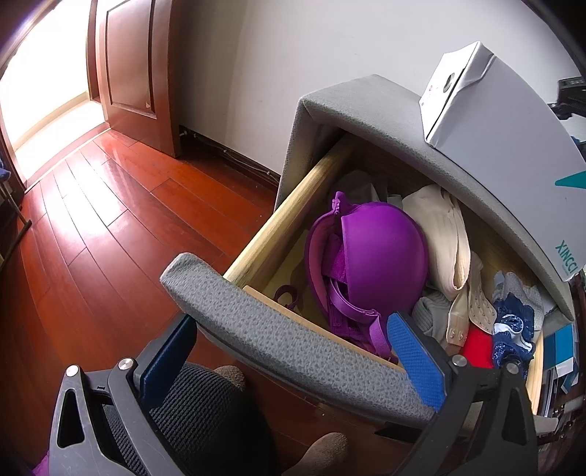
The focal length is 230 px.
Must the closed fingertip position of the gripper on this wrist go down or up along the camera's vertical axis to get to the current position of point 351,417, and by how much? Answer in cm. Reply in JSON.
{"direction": "down", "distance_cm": 45.9}

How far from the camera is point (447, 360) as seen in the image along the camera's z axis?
6.4cm

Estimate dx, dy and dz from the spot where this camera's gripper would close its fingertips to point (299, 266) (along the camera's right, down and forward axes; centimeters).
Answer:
(0.8, -1.7, 9.5)

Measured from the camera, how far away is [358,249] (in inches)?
6.53

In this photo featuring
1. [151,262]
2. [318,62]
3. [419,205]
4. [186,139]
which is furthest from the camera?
[186,139]

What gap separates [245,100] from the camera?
0.690 m

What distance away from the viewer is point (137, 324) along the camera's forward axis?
22.16 inches

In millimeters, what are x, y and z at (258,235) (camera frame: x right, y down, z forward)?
(-23, -9, 156)

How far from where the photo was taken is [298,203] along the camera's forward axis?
18.0cm

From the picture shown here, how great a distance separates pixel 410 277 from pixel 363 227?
62 mm

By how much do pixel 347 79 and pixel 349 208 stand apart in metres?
0.538

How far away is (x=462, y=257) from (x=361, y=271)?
0.376 ft

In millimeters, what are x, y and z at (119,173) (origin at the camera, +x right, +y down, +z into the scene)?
(-854, -376, 837)

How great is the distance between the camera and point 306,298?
0.210 metres

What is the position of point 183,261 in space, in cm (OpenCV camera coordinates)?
(-5.6, 0.7, 10.8)

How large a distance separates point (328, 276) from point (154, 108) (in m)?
1.109

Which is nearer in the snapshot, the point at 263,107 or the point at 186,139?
the point at 263,107

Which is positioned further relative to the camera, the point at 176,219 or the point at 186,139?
the point at 186,139

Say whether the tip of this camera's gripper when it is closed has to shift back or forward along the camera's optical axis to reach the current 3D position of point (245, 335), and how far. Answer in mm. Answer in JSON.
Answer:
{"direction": "back", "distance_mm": 36}

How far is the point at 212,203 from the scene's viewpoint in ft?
2.750

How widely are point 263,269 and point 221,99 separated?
2.862 feet

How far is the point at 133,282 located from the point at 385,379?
2.594ft

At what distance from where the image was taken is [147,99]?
0.729 m

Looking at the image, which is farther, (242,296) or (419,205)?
(419,205)

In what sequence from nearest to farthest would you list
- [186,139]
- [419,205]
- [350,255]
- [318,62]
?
[350,255]
[419,205]
[318,62]
[186,139]

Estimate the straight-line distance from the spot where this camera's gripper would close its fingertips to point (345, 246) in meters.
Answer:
0.067

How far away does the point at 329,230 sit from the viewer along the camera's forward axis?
0.629 feet
